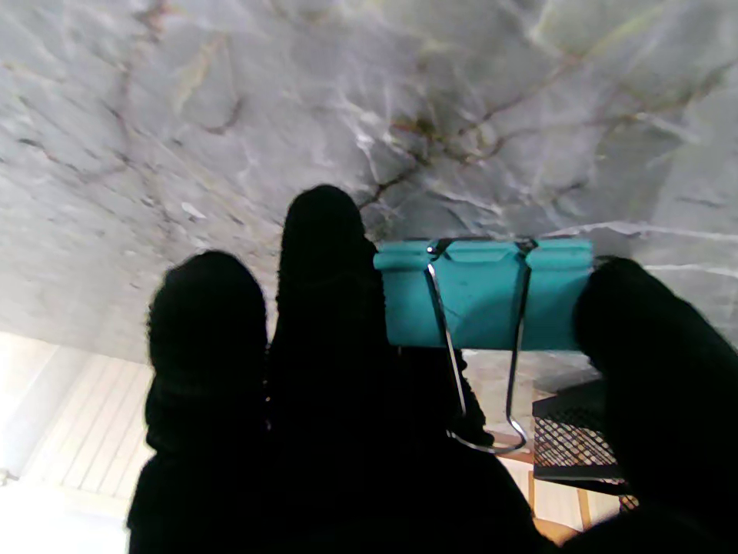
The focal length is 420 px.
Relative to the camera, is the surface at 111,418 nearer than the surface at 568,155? No.
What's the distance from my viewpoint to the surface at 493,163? Maybe 81 mm.
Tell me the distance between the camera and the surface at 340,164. The depth is 92 mm.
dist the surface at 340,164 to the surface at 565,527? Around 444 mm, point to point.
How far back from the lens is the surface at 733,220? Approximately 79 mm.
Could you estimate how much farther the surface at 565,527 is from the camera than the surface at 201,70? 311 mm more distance.
